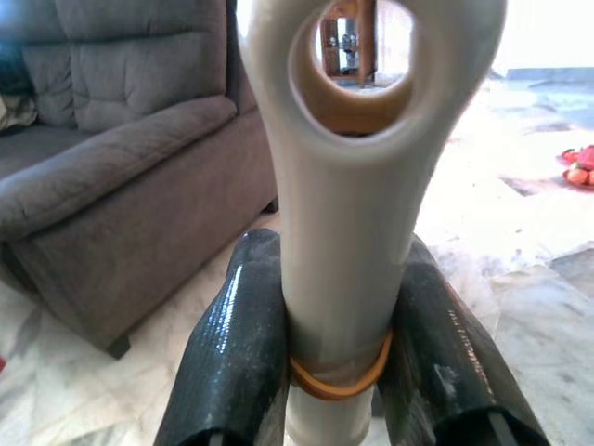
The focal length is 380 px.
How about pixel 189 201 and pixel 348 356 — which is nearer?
pixel 348 356

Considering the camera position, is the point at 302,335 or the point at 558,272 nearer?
the point at 302,335

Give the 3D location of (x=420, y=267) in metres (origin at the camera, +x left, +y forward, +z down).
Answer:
(-0.024, 0.073, 0.009)

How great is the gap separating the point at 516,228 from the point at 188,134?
1072mm

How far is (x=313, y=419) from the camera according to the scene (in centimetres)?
8.5

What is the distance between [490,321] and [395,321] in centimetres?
104.4

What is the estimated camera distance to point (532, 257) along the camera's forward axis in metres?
1.130

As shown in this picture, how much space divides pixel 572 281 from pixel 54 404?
4.582ft

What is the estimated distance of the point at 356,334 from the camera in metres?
0.063

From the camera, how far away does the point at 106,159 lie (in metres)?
0.849

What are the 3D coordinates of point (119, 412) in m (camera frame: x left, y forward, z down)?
(0.430, 0.901, 0.454)

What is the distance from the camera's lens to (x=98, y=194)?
833mm

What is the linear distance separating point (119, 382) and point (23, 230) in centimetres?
44.8

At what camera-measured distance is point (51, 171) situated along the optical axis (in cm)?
82.2

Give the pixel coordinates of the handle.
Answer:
(348, 233)

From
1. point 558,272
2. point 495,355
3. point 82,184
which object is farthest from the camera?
point 558,272

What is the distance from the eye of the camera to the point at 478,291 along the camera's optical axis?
105.4 cm

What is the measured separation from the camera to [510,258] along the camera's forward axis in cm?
113.9
